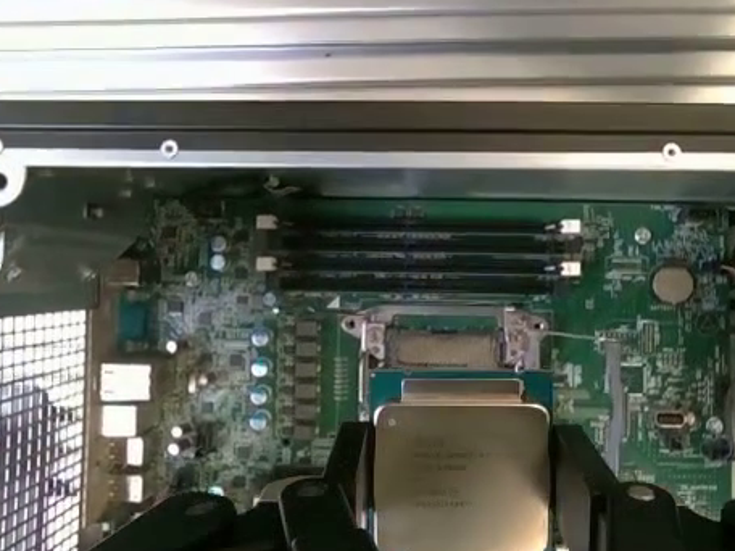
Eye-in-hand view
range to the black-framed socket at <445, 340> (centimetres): 32
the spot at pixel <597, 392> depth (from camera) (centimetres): 31
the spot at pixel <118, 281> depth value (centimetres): 31
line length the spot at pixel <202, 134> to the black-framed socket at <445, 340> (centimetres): 18
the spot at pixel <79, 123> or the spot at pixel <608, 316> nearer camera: spot at pixel <79, 123>
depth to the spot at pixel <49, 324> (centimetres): 27
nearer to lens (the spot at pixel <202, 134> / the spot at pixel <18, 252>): spot at pixel <202, 134>
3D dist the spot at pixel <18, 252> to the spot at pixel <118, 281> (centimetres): 10
